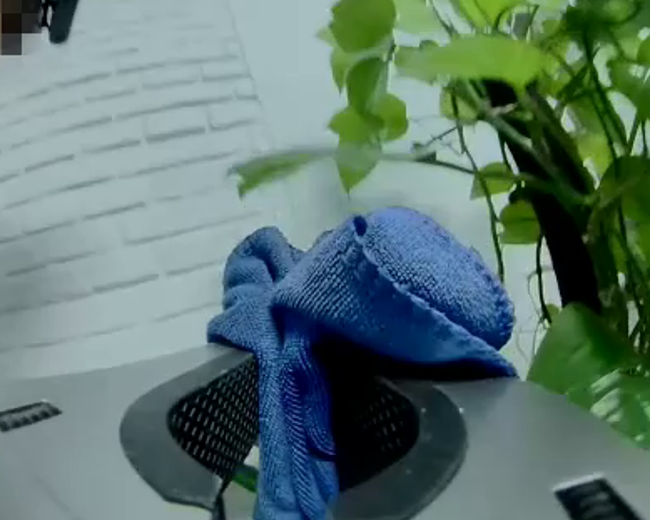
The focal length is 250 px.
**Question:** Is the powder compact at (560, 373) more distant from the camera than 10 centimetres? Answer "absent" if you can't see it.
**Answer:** absent

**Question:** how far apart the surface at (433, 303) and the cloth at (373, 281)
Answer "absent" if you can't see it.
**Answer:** About 2.0 centimetres.

